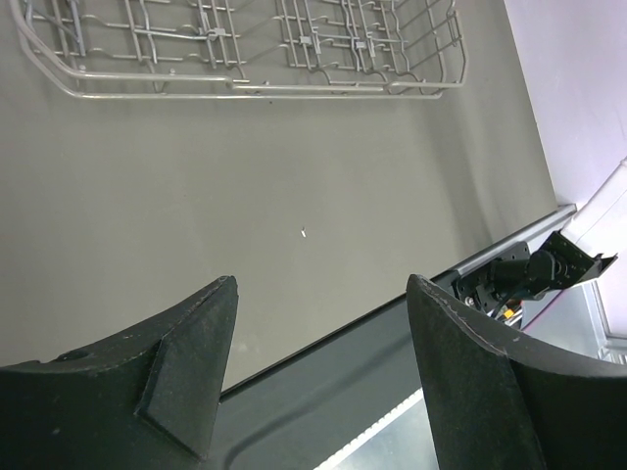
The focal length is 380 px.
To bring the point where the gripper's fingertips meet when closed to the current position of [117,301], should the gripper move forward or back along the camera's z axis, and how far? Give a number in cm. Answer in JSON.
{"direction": "forward", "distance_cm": 18.1}

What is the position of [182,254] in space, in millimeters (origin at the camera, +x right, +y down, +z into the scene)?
(-129, 18, 363)

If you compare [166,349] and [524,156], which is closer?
[166,349]

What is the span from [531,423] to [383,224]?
443 millimetres

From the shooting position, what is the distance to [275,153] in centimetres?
42.4

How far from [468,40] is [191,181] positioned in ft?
1.740

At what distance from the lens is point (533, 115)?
723 millimetres

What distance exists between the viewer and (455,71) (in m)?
0.604

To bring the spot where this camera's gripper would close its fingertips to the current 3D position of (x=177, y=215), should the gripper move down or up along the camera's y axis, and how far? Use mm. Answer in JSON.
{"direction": "up", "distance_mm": 38}

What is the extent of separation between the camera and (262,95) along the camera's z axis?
407mm

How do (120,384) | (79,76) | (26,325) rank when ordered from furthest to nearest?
(26,325) → (79,76) → (120,384)

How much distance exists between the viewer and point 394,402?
475 mm

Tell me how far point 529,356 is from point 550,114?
0.820 metres

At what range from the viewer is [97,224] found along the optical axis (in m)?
0.328

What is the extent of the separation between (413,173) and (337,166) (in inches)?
5.10

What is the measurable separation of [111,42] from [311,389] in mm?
393

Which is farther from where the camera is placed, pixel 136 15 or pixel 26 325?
pixel 136 15

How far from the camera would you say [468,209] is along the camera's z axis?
0.594m

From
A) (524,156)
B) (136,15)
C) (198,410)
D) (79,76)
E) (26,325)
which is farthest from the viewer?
(524,156)

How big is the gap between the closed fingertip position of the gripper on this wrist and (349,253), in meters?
0.318

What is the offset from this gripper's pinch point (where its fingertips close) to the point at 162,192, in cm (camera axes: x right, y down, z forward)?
(-14.8, -6.0, 20.9)

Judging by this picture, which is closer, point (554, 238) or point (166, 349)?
point (166, 349)

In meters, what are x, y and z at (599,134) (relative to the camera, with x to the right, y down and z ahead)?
(0.510, -0.184, 0.687)

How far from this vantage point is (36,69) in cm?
31.3

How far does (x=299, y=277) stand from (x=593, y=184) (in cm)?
63.7

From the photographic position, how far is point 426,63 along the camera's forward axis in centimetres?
56.9

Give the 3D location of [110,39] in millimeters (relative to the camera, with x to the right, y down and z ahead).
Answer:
(-187, -176, 340)
